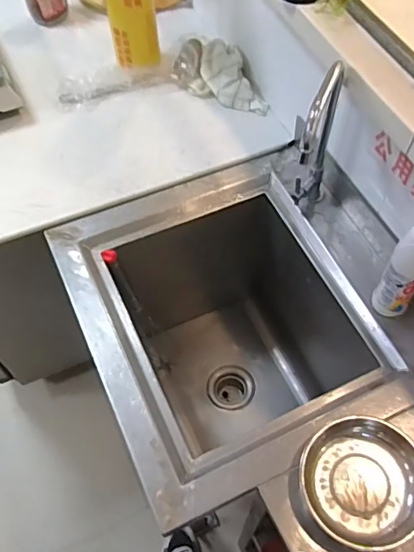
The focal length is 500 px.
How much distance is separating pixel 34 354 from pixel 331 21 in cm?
118.3

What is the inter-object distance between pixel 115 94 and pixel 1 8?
0.475 metres

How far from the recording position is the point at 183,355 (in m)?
1.268

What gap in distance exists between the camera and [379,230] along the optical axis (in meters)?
0.916

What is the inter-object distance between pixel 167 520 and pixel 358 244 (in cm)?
57.9

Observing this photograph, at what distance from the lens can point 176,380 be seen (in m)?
1.230

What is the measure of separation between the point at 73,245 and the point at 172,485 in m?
0.475

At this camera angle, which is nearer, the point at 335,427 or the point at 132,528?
the point at 335,427

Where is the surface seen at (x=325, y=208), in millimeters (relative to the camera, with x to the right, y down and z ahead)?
(237, -132, 1022)

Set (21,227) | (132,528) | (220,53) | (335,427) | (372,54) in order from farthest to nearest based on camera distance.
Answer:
(132,528), (220,53), (21,227), (372,54), (335,427)

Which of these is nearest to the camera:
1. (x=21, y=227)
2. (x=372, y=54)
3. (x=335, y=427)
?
(x=335, y=427)

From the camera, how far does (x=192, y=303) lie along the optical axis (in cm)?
128.5

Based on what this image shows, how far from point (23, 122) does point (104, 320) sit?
505 mm

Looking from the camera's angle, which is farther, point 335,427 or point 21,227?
point 21,227

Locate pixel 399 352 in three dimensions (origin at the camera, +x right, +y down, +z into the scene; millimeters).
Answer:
(319, 128, 811)

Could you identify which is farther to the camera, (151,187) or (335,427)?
(151,187)

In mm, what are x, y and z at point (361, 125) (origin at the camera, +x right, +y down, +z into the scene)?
(255, -243, 850)

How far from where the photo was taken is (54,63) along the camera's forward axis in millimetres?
1225

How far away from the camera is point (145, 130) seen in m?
1.096

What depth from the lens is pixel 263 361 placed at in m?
1.236

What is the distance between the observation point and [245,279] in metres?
1.223

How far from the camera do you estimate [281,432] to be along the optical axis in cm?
74.9

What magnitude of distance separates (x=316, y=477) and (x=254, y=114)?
766mm
